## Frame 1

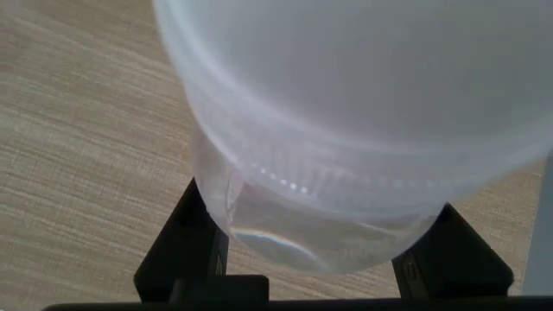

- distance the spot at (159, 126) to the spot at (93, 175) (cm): 5.8
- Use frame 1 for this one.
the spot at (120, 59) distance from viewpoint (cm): 21.9
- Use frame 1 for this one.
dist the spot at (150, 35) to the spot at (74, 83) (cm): 6.8
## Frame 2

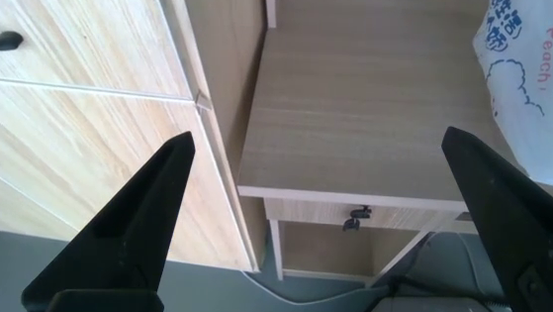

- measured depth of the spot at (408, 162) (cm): 42.5
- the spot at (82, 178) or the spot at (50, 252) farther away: spot at (50, 252)
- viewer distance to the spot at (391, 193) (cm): 40.1
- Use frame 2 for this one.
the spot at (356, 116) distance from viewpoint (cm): 46.9
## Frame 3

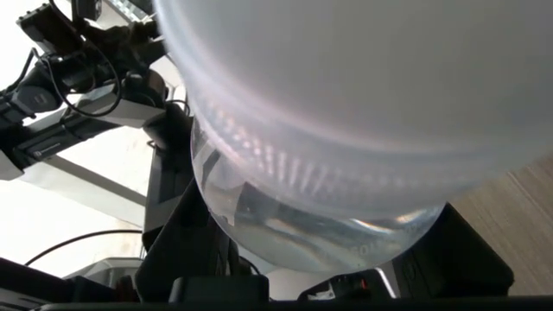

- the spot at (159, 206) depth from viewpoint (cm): 49.0
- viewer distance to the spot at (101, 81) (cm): 44.2
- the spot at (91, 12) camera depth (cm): 39.5
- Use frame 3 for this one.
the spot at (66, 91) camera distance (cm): 42.8
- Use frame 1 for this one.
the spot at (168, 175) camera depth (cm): 20.7
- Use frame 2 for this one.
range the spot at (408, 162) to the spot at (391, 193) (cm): 5.5
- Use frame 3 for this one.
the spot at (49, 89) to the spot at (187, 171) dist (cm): 24.1
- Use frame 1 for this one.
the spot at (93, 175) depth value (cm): 20.4
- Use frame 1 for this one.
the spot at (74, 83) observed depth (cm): 21.4
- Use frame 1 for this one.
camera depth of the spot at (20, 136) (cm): 20.5
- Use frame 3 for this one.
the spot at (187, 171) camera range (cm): 52.1
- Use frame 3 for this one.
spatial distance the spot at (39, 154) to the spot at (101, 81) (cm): 17.8
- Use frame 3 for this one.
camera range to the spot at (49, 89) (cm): 42.1
